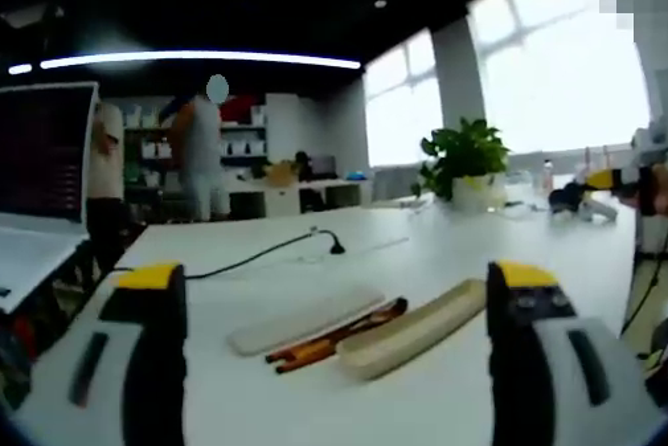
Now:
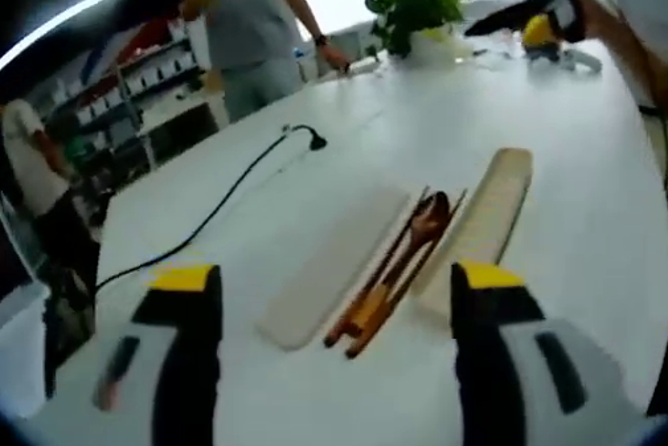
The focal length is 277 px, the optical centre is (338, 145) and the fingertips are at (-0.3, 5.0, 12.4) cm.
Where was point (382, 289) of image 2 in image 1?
[327, 342]
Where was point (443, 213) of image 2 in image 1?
[399, 311]
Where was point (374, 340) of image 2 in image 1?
[301, 369]
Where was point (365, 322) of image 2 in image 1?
[303, 356]
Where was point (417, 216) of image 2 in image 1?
[379, 309]
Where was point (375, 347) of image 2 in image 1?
[300, 372]
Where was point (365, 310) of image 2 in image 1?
[307, 349]
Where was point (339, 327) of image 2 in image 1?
[281, 353]
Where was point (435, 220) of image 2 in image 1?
[390, 314]
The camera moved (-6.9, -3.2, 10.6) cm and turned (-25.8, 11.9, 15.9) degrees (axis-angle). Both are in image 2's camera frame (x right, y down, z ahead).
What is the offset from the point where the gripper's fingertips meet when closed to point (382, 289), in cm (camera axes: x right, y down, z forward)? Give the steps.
In image 1: (327, 342)
Lens distortion: too large to triangulate
Depth ≈ 22.0 cm
Right of the camera ≈ 3.9 cm
Down from the camera ≈ 12.7 cm
Offset = (right, down, depth) − fingertips = (3.9, 12.7, 22.0) − (-0.3, 5.0, 12.4) = (4.2, 7.7, 9.6) cm
Between the fingers? no
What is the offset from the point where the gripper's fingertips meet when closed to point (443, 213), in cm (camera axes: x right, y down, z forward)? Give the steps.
In image 1: (399, 311)
Lens distortion: too large to triangulate
Depth ≈ 27.7 cm
Right of the camera ≈ 11.3 cm
Down from the camera ≈ 7.3 cm
Offset = (right, down, depth) − fingertips = (11.3, 7.3, 27.7) − (-0.3, 5.0, 12.4) = (11.6, 2.3, 15.3) cm
Between the fingers? no
